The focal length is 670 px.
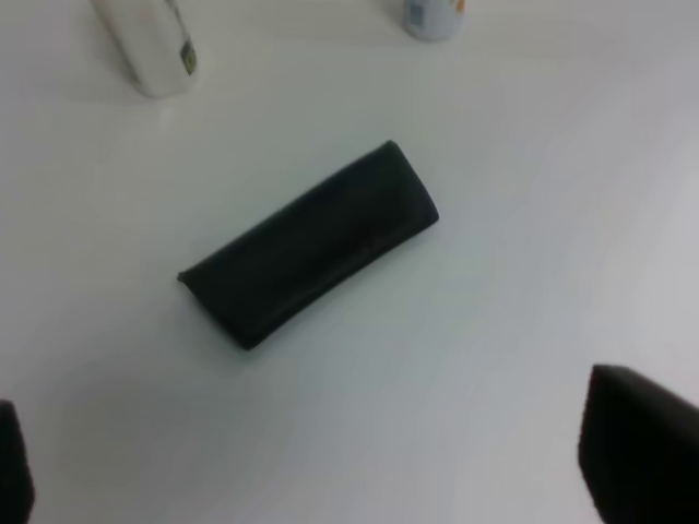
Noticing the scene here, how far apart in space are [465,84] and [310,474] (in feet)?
1.074

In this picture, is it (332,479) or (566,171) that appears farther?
(566,171)

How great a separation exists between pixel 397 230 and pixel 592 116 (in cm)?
19.0

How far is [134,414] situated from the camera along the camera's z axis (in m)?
0.433

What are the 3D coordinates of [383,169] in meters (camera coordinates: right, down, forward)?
(0.020, -0.075, 0.473)

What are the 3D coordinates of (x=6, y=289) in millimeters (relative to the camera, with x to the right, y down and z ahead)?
(-249, 10, 481)

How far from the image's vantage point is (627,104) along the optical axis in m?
0.524

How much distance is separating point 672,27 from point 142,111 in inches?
17.33

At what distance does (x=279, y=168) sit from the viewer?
516 mm

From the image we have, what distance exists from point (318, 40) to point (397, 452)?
1.162 ft

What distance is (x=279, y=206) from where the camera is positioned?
0.500 metres

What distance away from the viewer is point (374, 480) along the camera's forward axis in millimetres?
406

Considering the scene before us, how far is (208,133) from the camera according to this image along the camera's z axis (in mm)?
536

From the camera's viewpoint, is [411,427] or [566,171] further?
[566,171]

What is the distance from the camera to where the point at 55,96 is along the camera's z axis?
1.848 feet

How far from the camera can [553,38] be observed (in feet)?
1.836

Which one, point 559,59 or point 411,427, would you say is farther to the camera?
point 559,59

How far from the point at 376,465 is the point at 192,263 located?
0.194m

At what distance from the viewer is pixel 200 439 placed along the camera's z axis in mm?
423

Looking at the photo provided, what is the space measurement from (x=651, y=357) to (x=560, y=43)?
0.275 meters

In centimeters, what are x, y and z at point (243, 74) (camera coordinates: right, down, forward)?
(-9.5, -16.8, 56.3)
